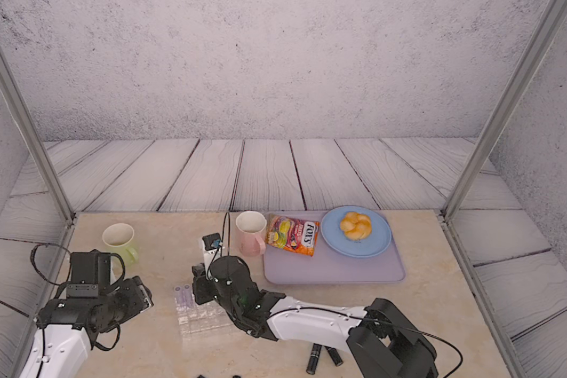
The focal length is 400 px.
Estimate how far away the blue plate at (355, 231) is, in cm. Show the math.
Edge pixels: (319, 231), (391, 231)
Real span: about 20.3 cm
Span in pixels = 391 - 319 = 72 px
Distance = focal length * real span / span in pixels = 400 * 20.3 / 72 = 112.8 cm
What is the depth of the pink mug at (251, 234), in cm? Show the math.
Edge pixels: (251, 210), (251, 257)
Real span: about 12.5 cm
Span in pixels = 257 - 210 = 47 px
Distance = focal length * real span / span in pixels = 400 * 12.5 / 47 = 106.4 cm
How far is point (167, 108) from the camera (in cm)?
101.2
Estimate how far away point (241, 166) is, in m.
1.15
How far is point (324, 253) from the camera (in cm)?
112.1
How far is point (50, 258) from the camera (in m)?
1.19
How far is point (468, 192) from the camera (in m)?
1.18
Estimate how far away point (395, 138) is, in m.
1.07
